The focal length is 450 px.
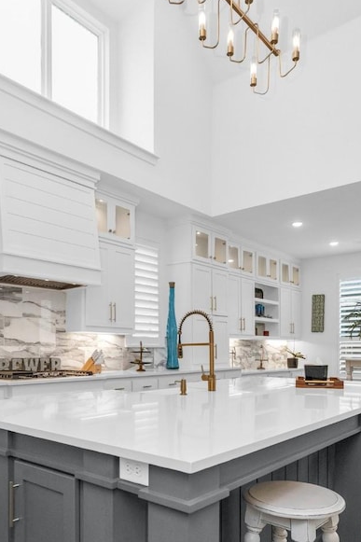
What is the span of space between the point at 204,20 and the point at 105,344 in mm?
3616

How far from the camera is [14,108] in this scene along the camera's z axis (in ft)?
13.5

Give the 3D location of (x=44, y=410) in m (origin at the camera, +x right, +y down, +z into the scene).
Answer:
(-0.56, 0.58, 1.79)

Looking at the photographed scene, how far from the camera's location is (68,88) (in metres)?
5.31

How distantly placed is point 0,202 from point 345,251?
21.1ft

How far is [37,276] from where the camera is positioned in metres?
4.07

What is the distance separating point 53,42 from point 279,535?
5.17 m

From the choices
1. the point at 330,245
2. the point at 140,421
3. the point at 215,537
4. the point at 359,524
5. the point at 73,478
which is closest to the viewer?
the point at 215,537

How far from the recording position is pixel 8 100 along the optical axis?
160 inches

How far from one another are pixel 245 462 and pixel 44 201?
3.58 metres

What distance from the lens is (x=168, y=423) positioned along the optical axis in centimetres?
149

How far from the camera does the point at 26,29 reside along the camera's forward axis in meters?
4.85

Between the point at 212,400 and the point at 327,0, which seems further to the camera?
the point at 327,0

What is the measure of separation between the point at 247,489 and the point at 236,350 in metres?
5.95

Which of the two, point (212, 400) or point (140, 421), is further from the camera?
point (212, 400)

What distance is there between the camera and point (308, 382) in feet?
9.55

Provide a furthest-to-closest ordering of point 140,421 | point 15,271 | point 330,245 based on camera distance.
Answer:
1. point 330,245
2. point 15,271
3. point 140,421

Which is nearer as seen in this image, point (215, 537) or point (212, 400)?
point (215, 537)

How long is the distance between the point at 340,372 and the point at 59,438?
797cm

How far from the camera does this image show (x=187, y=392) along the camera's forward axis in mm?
2560

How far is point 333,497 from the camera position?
150 cm

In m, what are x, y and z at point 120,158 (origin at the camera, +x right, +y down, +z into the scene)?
(-0.64, -1.17, 5.05)

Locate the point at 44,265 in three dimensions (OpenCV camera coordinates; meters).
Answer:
(-1.24, -0.03, 4.16)
